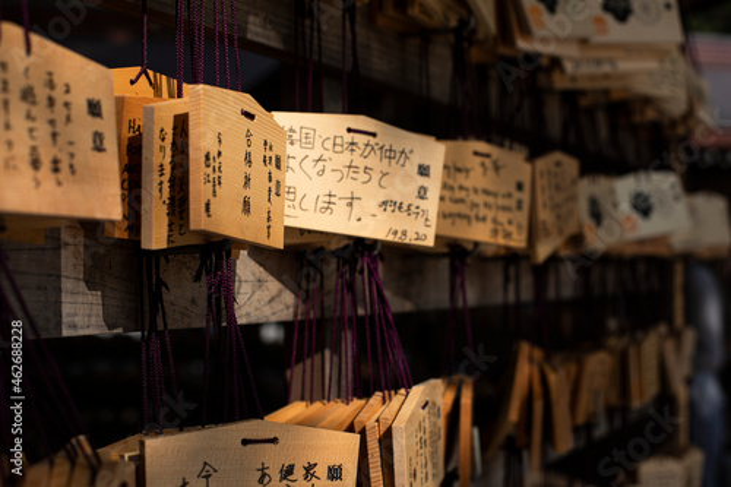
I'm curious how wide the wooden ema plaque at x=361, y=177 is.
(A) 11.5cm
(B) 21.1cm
(A)
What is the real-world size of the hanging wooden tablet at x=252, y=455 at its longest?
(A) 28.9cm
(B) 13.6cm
(B)
